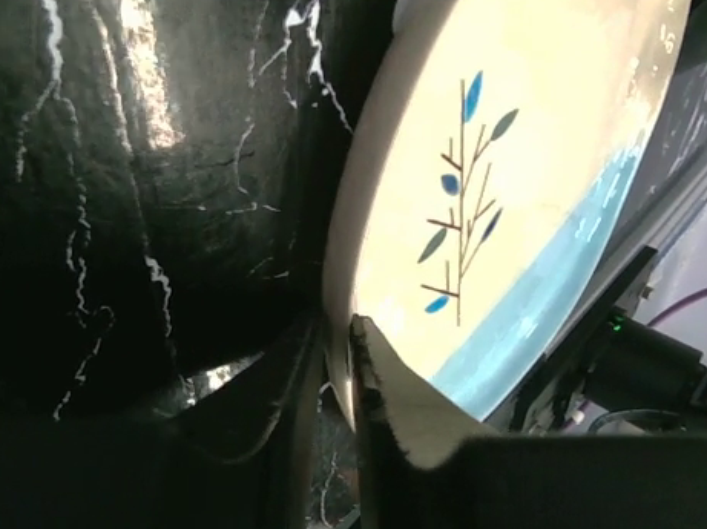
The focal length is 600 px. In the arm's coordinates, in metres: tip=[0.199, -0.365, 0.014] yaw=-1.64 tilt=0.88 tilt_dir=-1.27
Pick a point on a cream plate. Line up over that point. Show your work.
Cream plate: pixel (511, 109)
Where the gripper would land: (330, 330)
Gap right in the image ≈ 0.074 m
Gap up in the image ≈ 0.038 m
Image right, in the arm's axes = (cos(yaw), sin(yaw)) = (cos(-1.64), sin(-1.64)) = (-0.069, -0.998)
Image up, in the arm's axes = (-sin(yaw), cos(yaw)) = (0.998, -0.069)
Move = gap right × image right + gap up × image up = 0.074 × (-0.069, -0.998) + 0.038 × (0.998, -0.069) = (0.033, -0.076) m
Goal = tip + move = (0.199, -0.365) + (0.033, -0.076) = (0.232, -0.441) m
Distance to move = √(0.033² + (-0.076)²) = 0.083 m
Lined up before the move (within 0.02 m)? 0.083 ≥ 0.02, so no
